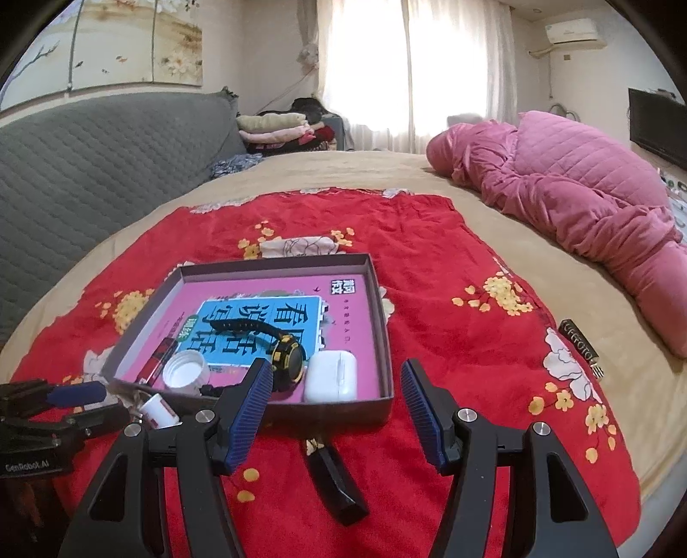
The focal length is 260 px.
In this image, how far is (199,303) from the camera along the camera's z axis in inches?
13.33

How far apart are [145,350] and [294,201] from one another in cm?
52.3

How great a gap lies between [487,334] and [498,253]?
0.842 ft

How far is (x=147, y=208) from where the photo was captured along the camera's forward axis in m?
0.829

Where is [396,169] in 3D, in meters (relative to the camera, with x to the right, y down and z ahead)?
(0.256, -0.558, 1.072)

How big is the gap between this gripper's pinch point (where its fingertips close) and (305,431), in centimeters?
11.0

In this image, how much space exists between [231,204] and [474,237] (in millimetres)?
639

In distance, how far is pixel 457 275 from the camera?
0.378 metres

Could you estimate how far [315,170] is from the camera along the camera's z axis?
1.090 metres

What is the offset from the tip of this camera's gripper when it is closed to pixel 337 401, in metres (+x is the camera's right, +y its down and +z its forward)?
(-0.002, 0.046, 0.065)

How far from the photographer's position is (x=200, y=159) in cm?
116.6

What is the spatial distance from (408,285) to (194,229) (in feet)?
1.699

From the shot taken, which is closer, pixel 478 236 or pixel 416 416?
pixel 416 416

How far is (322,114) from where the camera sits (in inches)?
87.19

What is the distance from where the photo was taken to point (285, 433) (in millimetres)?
200

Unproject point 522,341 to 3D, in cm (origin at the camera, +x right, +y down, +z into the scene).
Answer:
(21.5, 5.5, 25.3)

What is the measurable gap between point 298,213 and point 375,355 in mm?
417

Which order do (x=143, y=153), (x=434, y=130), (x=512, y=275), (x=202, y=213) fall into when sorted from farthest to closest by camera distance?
1. (x=434, y=130)
2. (x=143, y=153)
3. (x=202, y=213)
4. (x=512, y=275)

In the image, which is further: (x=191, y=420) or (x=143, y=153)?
(x=143, y=153)

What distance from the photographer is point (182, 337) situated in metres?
0.285

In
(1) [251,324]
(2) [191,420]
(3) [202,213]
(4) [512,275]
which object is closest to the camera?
(2) [191,420]

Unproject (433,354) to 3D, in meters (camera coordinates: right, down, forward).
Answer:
(0.098, 0.062, 0.257)

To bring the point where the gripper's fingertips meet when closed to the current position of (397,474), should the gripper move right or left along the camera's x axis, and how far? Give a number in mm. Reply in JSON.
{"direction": "right", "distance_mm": 43}

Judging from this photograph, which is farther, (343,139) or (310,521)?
(343,139)

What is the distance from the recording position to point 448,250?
436 millimetres

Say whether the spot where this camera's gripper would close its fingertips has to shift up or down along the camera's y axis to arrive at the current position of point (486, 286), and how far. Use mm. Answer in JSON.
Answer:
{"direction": "up", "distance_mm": 48}

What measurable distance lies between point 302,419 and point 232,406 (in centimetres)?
13.2
